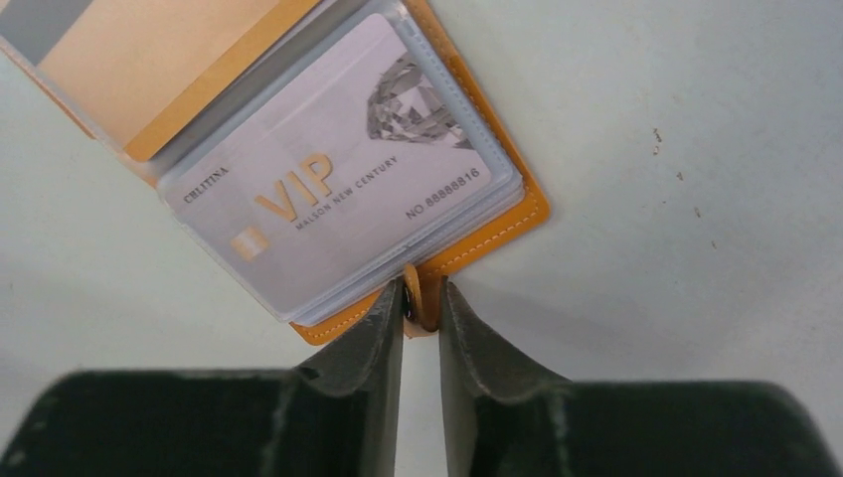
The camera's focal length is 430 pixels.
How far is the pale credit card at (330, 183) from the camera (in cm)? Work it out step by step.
Physical size ≈ 5.6 cm
Edges: (268, 100), (383, 253)
Size in the image = √((383 - 268)² + (253 - 100)²) = 191 px
Depth = focal length × physical size / size in the image = 430 × 5.6 / 191 = 12.6 cm
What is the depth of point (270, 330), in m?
0.169
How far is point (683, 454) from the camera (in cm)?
2.9
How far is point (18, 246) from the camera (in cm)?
15.6
